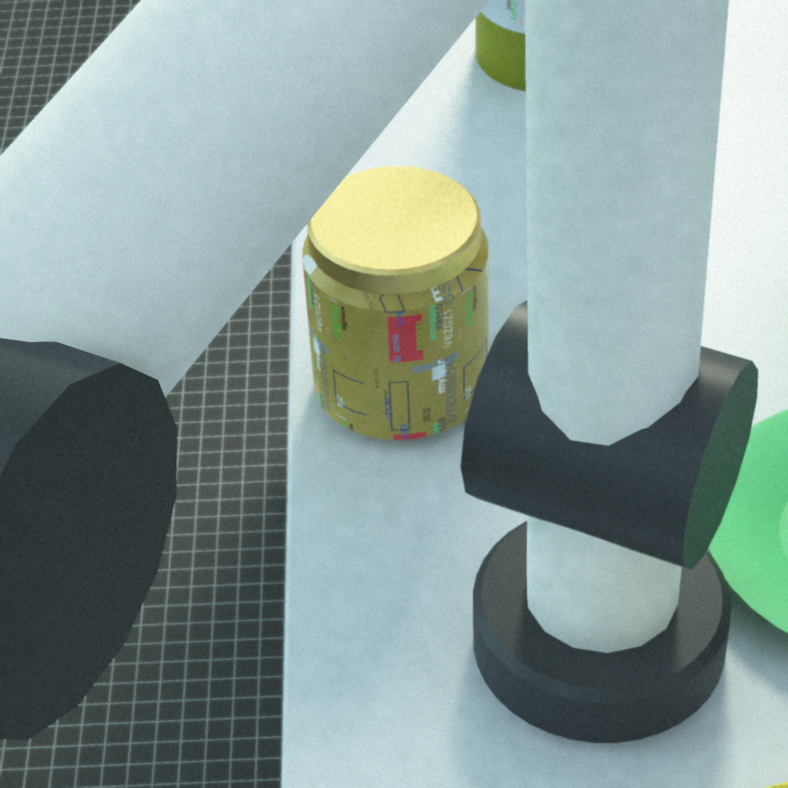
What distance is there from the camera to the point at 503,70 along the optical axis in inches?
44.51

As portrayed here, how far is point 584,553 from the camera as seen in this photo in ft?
2.44

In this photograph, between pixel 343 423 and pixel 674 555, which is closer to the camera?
pixel 674 555

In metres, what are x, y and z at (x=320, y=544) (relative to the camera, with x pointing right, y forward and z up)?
(-0.034, 0.877, -0.069)

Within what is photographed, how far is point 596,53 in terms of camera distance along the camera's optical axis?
57.6 cm

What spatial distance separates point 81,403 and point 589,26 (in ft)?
0.81

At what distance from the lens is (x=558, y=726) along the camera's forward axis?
30.94 inches

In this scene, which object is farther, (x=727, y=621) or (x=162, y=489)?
(x=727, y=621)

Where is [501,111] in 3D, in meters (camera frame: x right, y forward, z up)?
(0.063, 1.118, 0.165)

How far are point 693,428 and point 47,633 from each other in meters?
0.34

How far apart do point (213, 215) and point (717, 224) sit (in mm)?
656

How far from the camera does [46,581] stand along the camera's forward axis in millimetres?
393

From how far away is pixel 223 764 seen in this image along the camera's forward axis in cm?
167.0

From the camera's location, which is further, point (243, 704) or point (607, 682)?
point (243, 704)

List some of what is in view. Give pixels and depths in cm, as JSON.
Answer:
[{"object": "jar", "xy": [397, 302], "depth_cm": 86.0}]

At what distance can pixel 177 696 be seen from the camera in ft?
5.66

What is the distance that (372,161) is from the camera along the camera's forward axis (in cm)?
108.7
